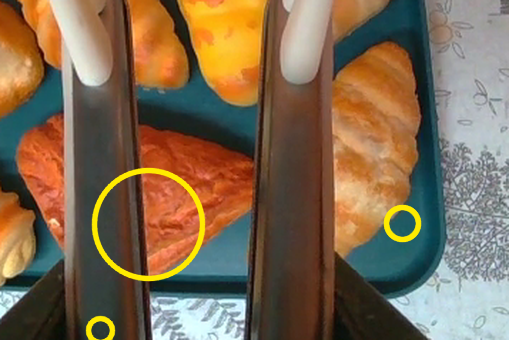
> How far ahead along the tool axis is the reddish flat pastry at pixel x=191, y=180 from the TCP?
0.164 m.
